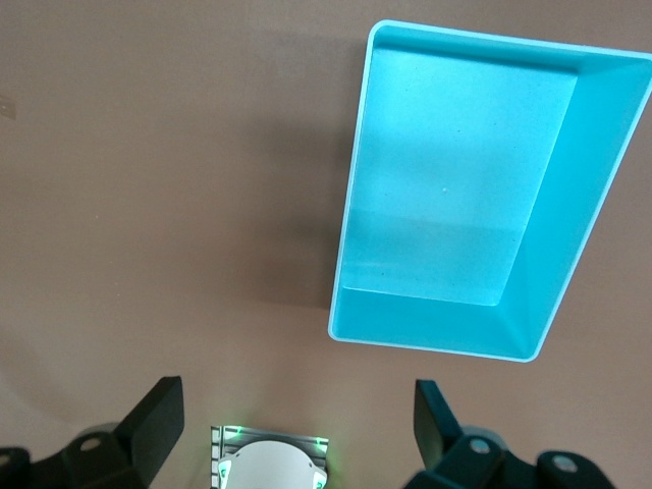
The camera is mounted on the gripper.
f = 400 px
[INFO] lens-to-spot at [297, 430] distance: 65 centimetres
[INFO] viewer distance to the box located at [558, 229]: 43 centimetres
